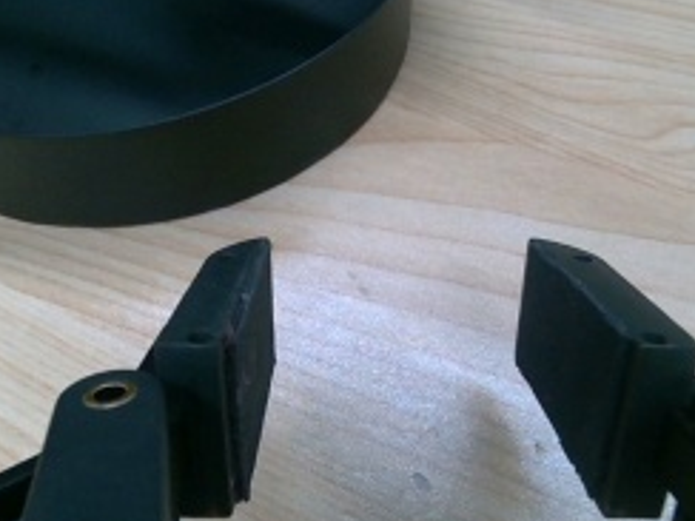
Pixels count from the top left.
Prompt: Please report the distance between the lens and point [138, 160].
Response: 12.4cm.

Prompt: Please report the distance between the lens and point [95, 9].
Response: 18.7cm.

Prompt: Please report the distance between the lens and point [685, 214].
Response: 14.2cm.

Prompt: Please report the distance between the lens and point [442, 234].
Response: 14.0cm.

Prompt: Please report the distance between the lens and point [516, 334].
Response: 12.3cm.

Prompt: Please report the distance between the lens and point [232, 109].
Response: 12.2cm.

